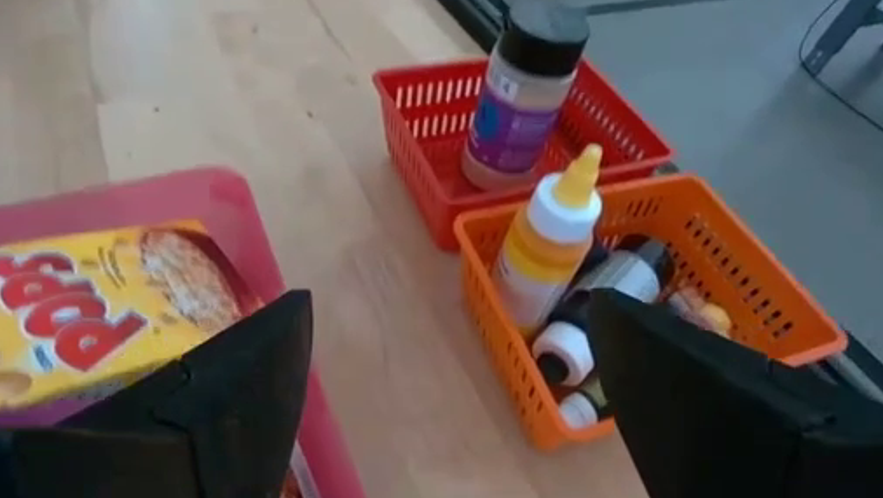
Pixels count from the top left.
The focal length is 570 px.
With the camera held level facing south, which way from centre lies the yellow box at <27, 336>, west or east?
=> east
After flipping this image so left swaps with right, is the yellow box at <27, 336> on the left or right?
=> right
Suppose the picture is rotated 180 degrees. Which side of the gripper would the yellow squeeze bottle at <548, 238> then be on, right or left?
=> left
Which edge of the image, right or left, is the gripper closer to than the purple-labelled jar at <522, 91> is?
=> left
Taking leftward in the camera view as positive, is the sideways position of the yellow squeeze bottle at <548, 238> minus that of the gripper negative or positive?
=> negative
